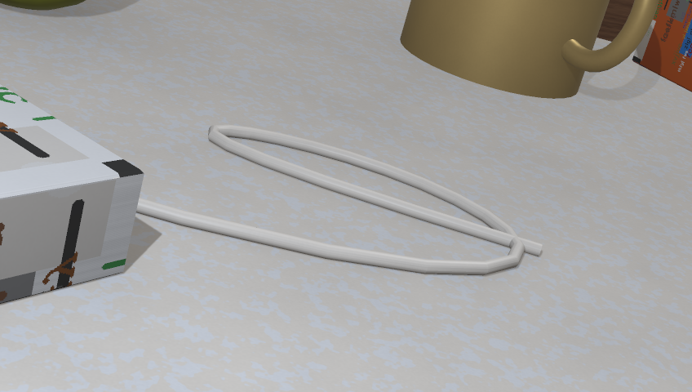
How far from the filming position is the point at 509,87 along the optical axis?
54.7cm

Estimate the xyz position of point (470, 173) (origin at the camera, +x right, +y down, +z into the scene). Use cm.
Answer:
(4.5, -0.8, 42.8)

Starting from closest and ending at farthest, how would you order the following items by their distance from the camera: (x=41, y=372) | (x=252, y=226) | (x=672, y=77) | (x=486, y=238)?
(x=41, y=372) → (x=252, y=226) → (x=486, y=238) → (x=672, y=77)

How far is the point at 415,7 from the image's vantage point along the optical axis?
1.861ft

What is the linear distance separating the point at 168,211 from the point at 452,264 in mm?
81

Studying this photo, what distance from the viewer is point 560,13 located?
53.7 cm

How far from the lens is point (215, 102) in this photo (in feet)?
1.40

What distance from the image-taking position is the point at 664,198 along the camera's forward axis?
460mm

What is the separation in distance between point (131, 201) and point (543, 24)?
0.30 metres

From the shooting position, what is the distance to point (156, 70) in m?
0.44

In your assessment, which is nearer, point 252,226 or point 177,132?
point 252,226

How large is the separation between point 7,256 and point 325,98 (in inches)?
8.81

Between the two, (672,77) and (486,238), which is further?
(672,77)

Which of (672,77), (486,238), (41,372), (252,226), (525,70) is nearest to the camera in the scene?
(41,372)

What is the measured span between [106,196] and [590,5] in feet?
1.08

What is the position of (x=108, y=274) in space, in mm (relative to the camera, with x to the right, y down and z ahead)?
(-57, 19, 286)

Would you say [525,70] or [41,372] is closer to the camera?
[41,372]

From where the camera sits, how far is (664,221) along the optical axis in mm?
435

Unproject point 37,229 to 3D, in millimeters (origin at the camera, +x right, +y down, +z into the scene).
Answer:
(-67, 7, 261)

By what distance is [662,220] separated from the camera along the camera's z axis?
435mm

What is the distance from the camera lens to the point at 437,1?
0.55 metres

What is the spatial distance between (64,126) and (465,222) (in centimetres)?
13.4

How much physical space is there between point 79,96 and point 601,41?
0.40 meters
